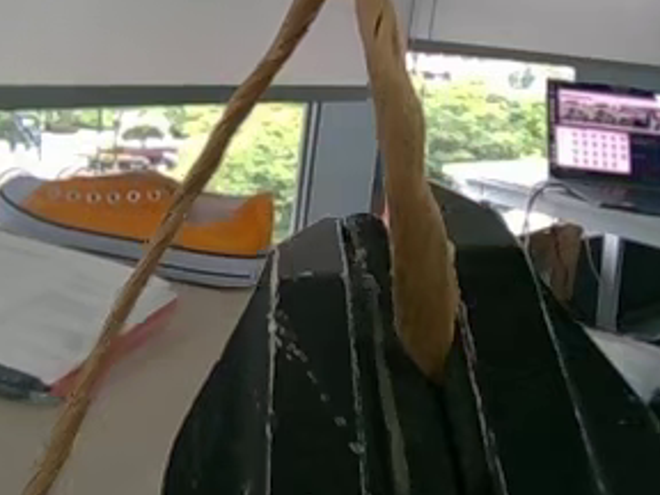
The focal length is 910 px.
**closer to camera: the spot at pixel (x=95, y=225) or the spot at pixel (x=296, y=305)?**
The spot at pixel (x=296, y=305)

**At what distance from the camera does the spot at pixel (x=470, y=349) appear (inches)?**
About 3 in

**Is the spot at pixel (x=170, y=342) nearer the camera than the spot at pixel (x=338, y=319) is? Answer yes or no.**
No

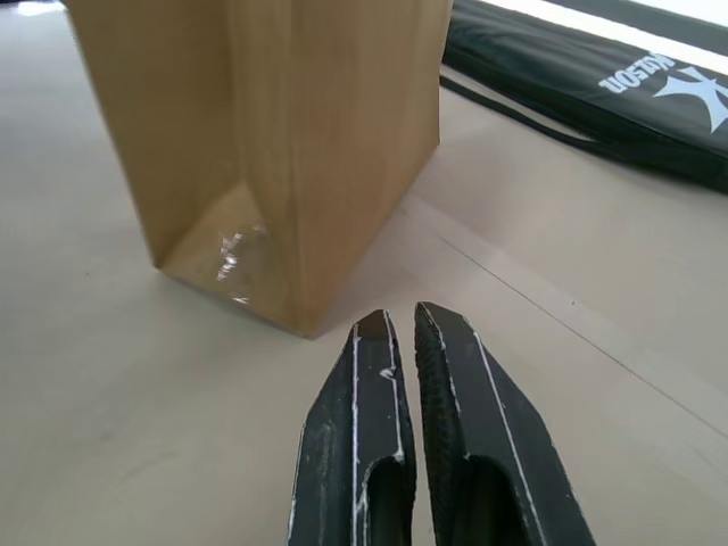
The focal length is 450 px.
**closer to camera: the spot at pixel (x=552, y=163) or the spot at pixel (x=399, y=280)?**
The spot at pixel (x=399, y=280)

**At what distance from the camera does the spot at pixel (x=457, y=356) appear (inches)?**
About 3 in

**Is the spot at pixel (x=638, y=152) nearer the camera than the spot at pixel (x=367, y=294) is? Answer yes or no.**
No

